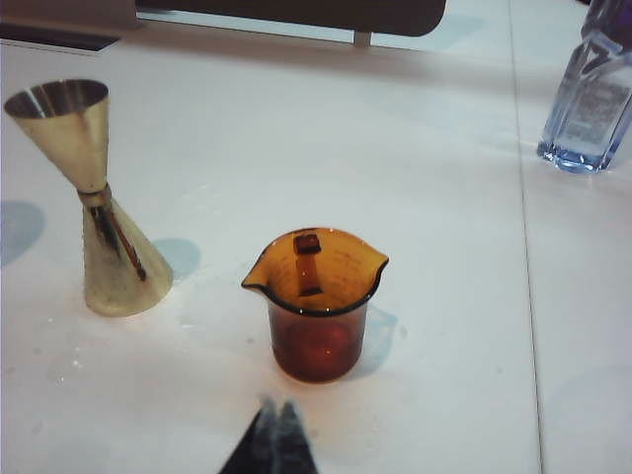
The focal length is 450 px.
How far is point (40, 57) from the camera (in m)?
0.565
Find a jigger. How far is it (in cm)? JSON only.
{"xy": [62, 114], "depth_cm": 20.5}
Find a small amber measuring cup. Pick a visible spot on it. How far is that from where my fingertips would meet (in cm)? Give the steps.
Where the fingertips would meet: pixel (279, 410), depth ~ 9.6 cm
Small amber measuring cup: pixel (317, 276), depth ~ 24.6 cm
Forward = object depth - fingertip depth = 24.6 - 9.6 = 15.0 cm
Right of the fingertips ~ 0.7 cm
Down from the fingertips ~ -1.5 cm
Total distance = sqrt(forward**2 + right**2 + down**2) = sqrt(15.0**2 + 0.7**2 + (-1.5)**2) = 15.1 cm
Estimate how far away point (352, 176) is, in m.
0.381
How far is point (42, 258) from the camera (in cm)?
29.9
